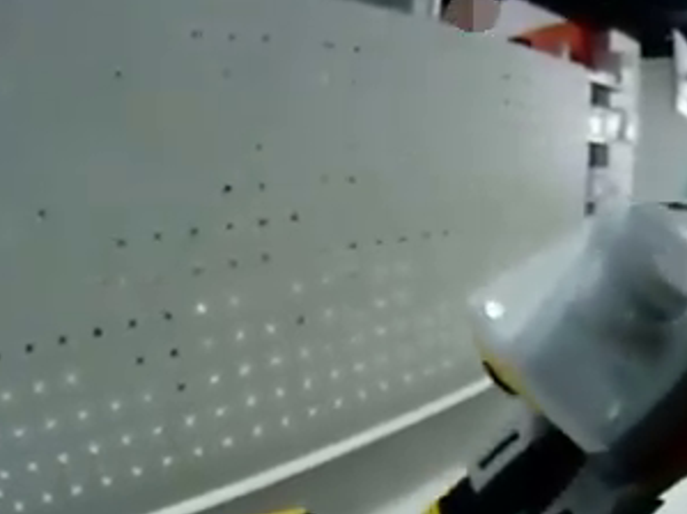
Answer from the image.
1. Looking at this photo, is the point at (297, 40) or the point at (660, 51) farther from where the picture was taken?
[A] the point at (297, 40)
[B] the point at (660, 51)
[B] the point at (660, 51)
2. Please report how much more distance separates the camera from the point at (518, 79) than from the point at (515, 354).
[A] 32.5 centimeters
[B] 16.6 centimeters
[C] 8.5 centimeters
[D] 4.3 centimeters
[A] 32.5 centimeters
3. Range to the point at (311, 189)?
[A] 56.0 centimeters
[B] 36.3 centimeters
[C] 23.6 centimeters
[B] 36.3 centimeters
4. If I'm looking through this camera, how far away is the point at (198, 269)?
[A] 32.5 centimeters
[B] 17.3 centimeters
[A] 32.5 centimeters
5. what's the real distance the point at (639, 1) to the point at (515, 354)
[A] 317.9 centimeters
[B] 470.4 centimeters
[B] 470.4 centimeters
